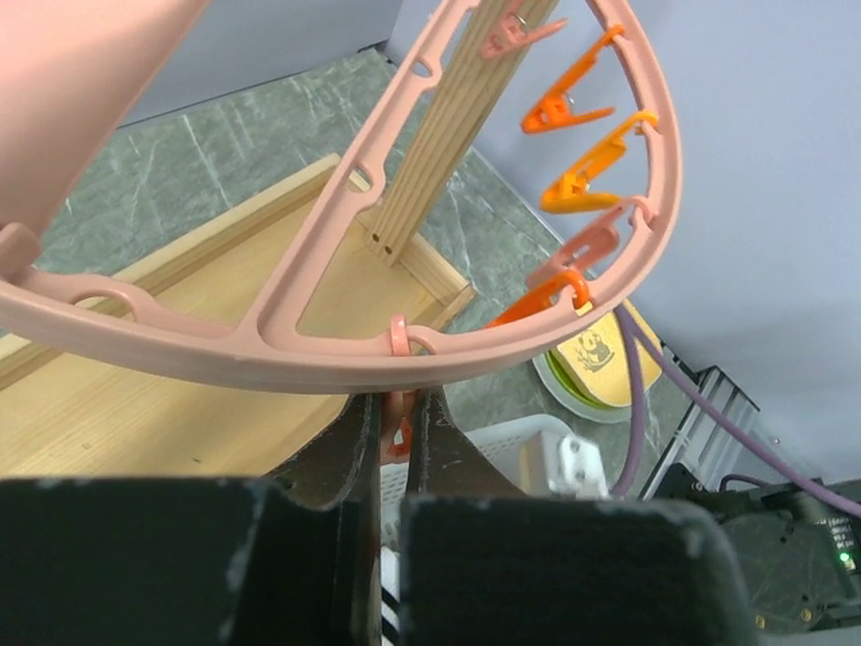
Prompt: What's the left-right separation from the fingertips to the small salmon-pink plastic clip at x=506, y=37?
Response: Right: 2 in.

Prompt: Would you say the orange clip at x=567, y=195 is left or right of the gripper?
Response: Right.

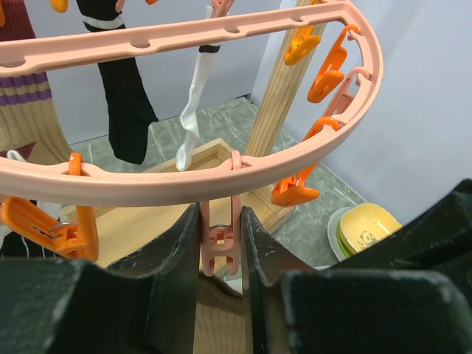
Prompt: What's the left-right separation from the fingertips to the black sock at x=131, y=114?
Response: Left: 6 in.

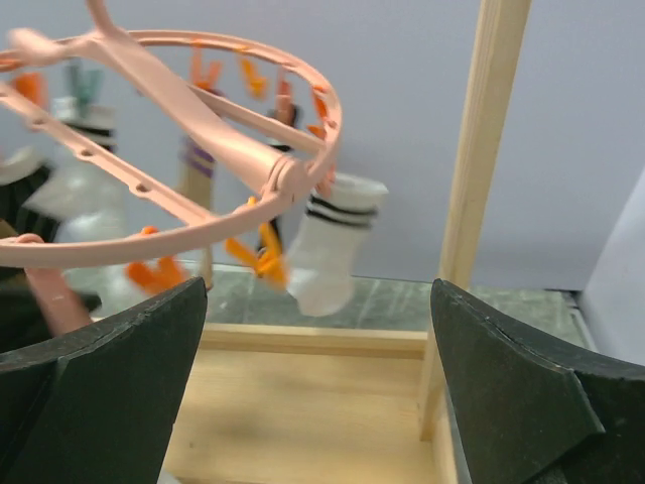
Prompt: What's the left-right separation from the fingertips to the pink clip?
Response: Left: 7 in.

